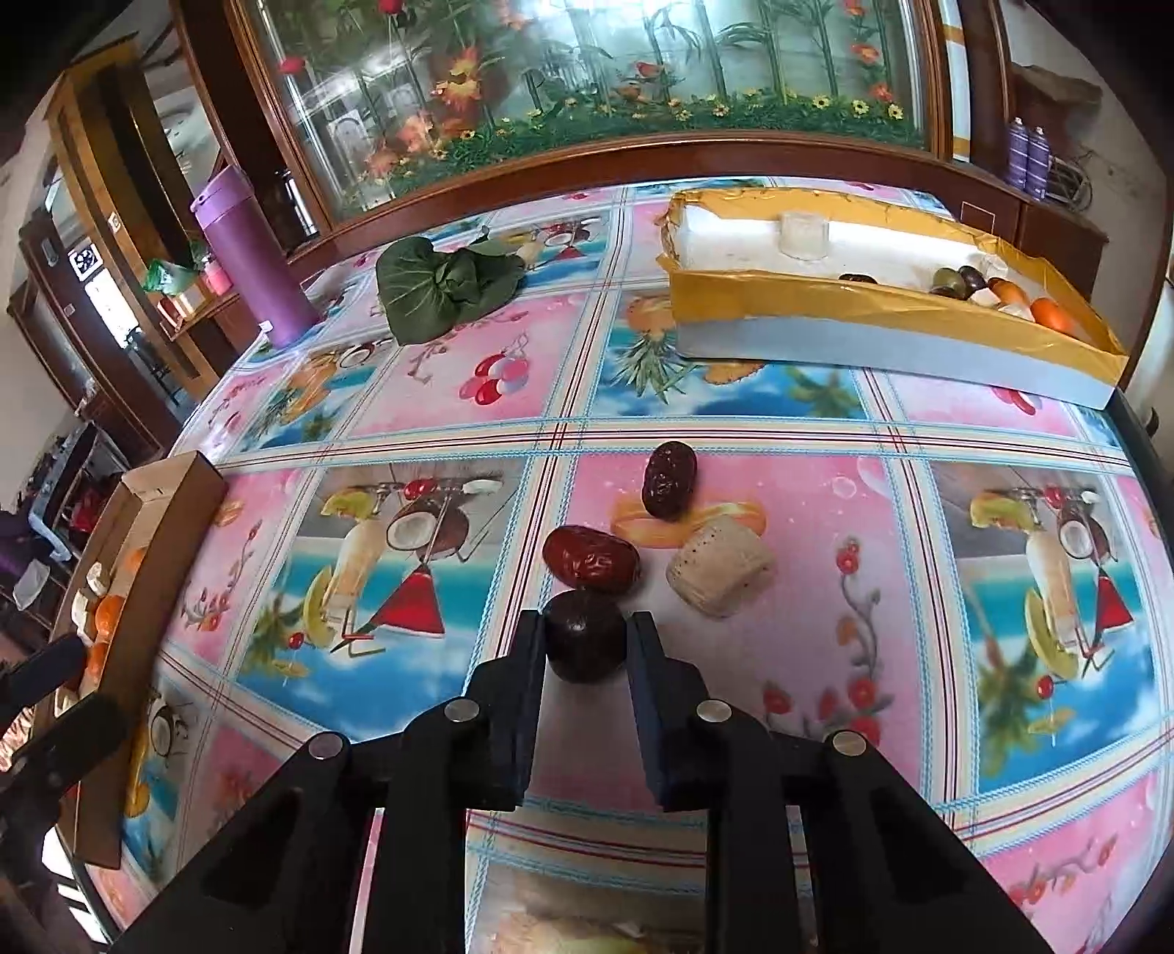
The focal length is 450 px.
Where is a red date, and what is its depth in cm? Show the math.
Location: (591, 558)
Endpoints: (541, 550), (641, 571)
Size in the image = √((641 - 541)² + (571 - 550)²) = 102 px
Physical size ≈ 3.3 cm
Distance from the camera = focal length · physical size / size in the image = 450 · 3.3 / 102 = 14.6 cm
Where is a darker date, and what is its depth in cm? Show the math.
Location: (668, 479)
Endpoints: (662, 520), (678, 441)
Size in the image = √((678 - 662)² + (520 - 441)²) = 81 px
Physical size ≈ 2.8 cm
Distance from the camera = focal length · physical size / size in the image = 450 · 2.8 / 81 = 15.6 cm
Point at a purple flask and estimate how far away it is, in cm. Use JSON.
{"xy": [250, 257], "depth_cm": 31.3}
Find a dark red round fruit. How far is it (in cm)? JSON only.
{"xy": [584, 635], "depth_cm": 11.8}
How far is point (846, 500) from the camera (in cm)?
14.2
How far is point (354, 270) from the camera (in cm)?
46.1
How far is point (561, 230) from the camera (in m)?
0.350
